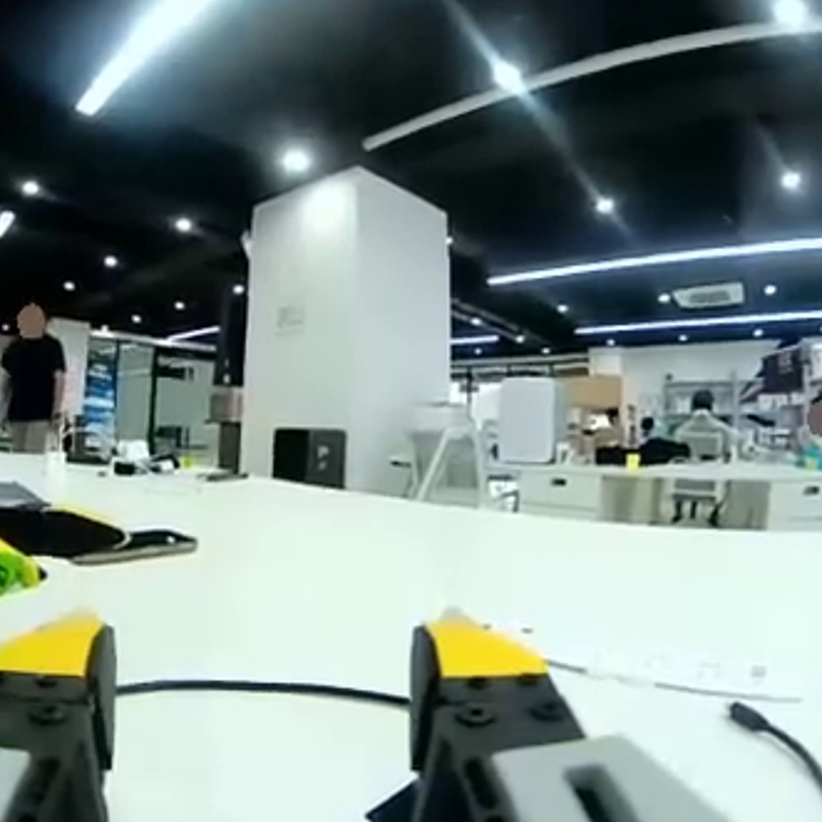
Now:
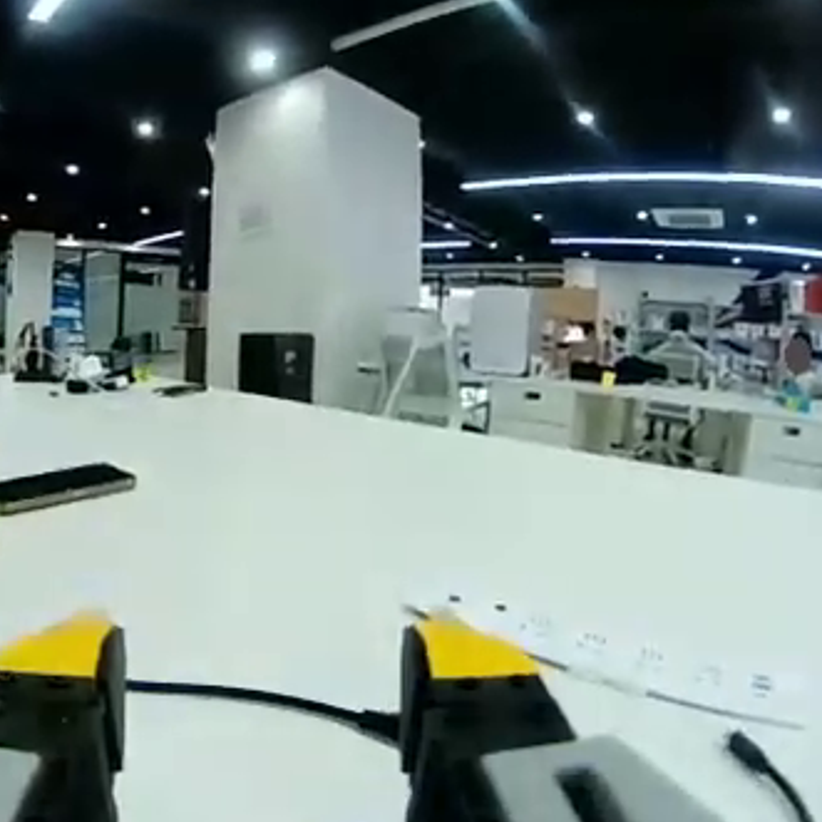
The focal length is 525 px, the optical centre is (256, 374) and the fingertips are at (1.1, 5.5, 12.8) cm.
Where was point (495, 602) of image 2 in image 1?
[521, 626]
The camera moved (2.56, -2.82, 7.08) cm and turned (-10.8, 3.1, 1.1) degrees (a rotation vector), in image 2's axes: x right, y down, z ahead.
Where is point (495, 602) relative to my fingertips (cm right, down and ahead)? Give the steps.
Match in image 1: (521, 626)
Lens distortion: too large to triangulate
Estimated depth ≈ 30.7 cm
Right of the camera ≈ 16.3 cm
Down from the camera ≈ 15.6 cm
Offset = (right, down, depth) - fingertips = (16.3, 15.6, 30.7) - (1.1, 5.5, 12.8) = (15.2, 10.1, 17.9) cm
Would the fingertips close on that exact spot? no
